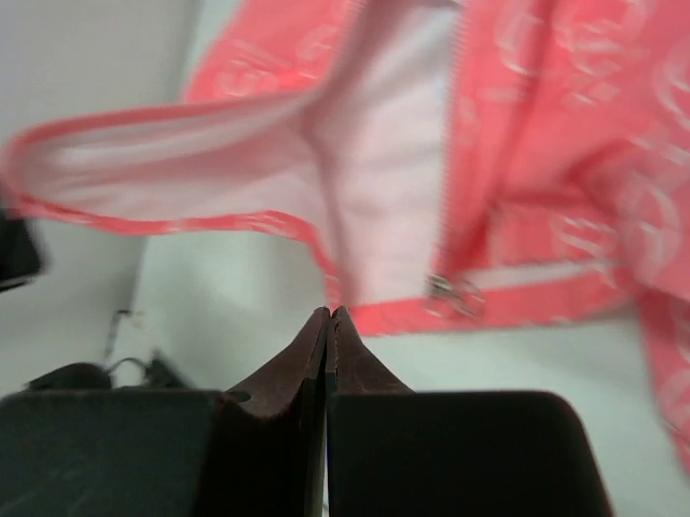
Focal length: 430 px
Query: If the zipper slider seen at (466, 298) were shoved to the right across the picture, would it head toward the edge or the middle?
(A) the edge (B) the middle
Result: (A) the edge
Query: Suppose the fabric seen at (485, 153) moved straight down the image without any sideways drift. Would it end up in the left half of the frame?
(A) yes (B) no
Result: (B) no
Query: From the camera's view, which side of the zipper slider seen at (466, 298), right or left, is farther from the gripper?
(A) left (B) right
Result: (B) right
